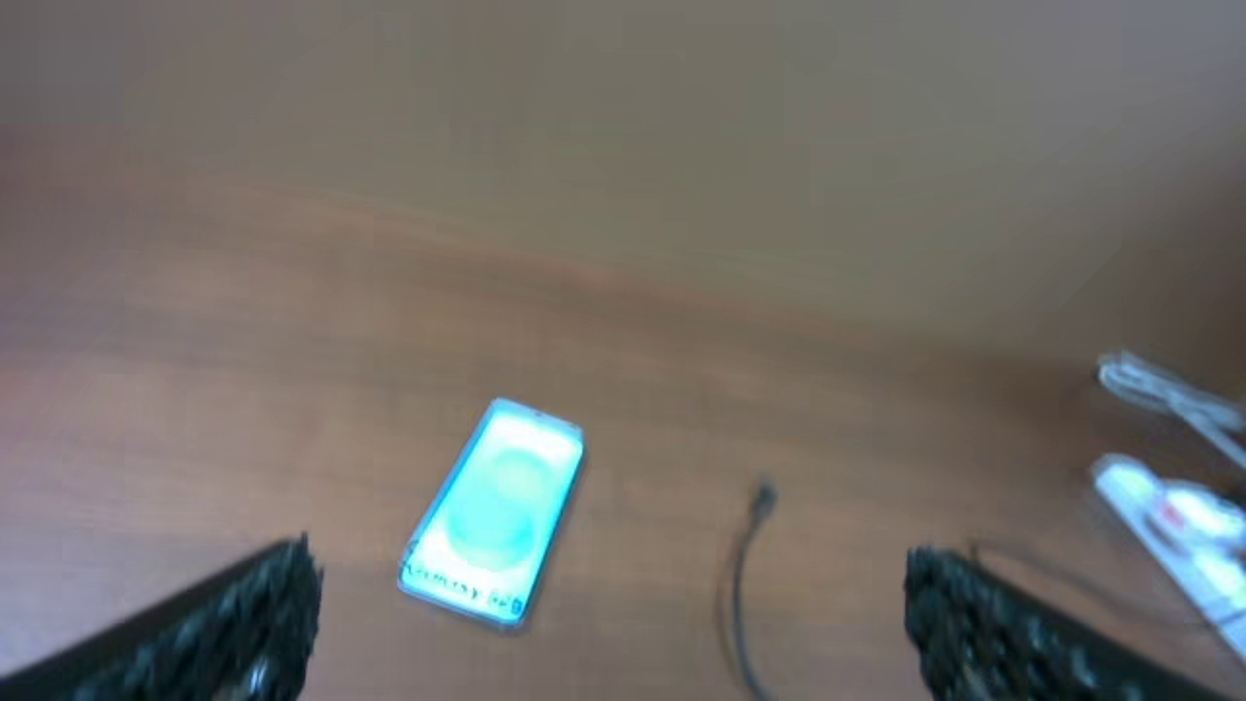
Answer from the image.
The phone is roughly 71 mm across.
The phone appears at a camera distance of 365 mm.
